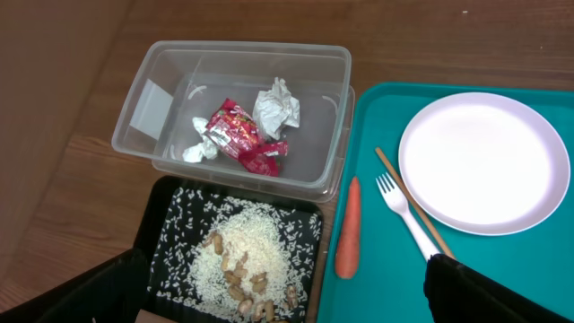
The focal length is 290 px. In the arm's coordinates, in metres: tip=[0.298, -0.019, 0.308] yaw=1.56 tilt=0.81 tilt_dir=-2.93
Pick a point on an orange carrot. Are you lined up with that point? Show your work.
Orange carrot: pixel (350, 238)
Going straight down, the gripper lands at: (339, 263)
Error right in the picture ≈ 0.015 m
Error up in the picture ≈ 0.030 m
Picture right, in the arm's axes = (cos(yaw), sin(yaw)) = (cos(1.56), sin(1.56)) = (0.011, 1.000)
Picture up, in the arm's axes = (-sin(yaw), cos(yaw)) = (-1.000, 0.011)
Move = error right × picture right + error up × picture up = 0.015 × (0.011, 1.000) + 0.030 × (-1.000, 0.011) = (-0.030, 0.015) m
New position = tip + move = (0.298, -0.019) + (-0.030, 0.015) = (0.268, -0.004) m
Length of the move = √((-0.030)² + 0.015²) = 0.034 m
Lined up (within 0.02 m)? 0.034 ≥ 0.02, so no
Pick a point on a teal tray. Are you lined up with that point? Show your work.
Teal tray: pixel (525, 259)
Going straight down, the gripper lands at: (339, 263)
Error right in the picture ≈ 0.212 m
Error up in the picture ≈ 0.004 m
Picture right, in the arm's axes = (cos(yaw), sin(yaw)) = (cos(1.56), sin(1.56)) = (0.011, 1.000)
Picture up, in the arm's axes = (-sin(yaw), cos(yaw)) = (-1.000, 0.011)
Move = error right × picture right + error up × picture up = 0.212 × (0.011, 1.000) + 0.004 × (-1.000, 0.011) = (-0.002, 0.212) m
New position = tip + move = (0.298, -0.019) + (-0.002, 0.212) = (0.296, 0.193) m
Length of the move = √((-0.002)² + 0.212²) = 0.212 m
Lined up (within 0.02 m)? 0.212 ≥ 0.02, so no
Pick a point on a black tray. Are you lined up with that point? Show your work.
Black tray: pixel (168, 309)
Going straight down, the gripper lands at: (339, 263)
Error right in the picture ≈ -0.249 m
Error up in the picture ≈ -0.066 m
Picture right, in the arm's axes = (cos(yaw), sin(yaw)) = (cos(1.56), sin(1.56)) = (0.011, 1.000)
Picture up, in the arm's axes = (-sin(yaw), cos(yaw)) = (-1.000, 0.011)
Move = error right × picture right + error up × picture up = -0.249 × (0.011, 1.000) + (-0.066) × (-1.000, 0.011) = (0.063, -0.250) m
New position = tip + move = (0.298, -0.019) + (0.063, -0.250) = (0.361, -0.269) m
Length of the move = √(0.063² + (-0.250)²) = 0.258 m
Lined up (within 0.02 m)? 0.258 ≥ 0.02, so no
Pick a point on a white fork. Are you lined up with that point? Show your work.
White fork: pixel (393, 196)
Going straight down, the gripper lands at: (339, 263)
Error right in the picture ≈ 0.074 m
Error up in the picture ≈ 0.084 m
Picture right, in the arm's axes = (cos(yaw), sin(yaw)) = (cos(1.56), sin(1.56)) = (0.011, 1.000)
Picture up, in the arm's axes = (-sin(yaw), cos(yaw)) = (-1.000, 0.011)
Move = error right × picture right + error up × picture up = 0.074 × (0.011, 1.000) + 0.084 × (-1.000, 0.011) = (-0.083, 0.075) m
New position = tip + move = (0.298, -0.019) + (-0.083, 0.075) = (0.215, 0.056) m
Length of the move = √((-0.083)² + 0.075²) = 0.112 m
Lined up (within 0.02 m)? 0.112 ≥ 0.02, so no
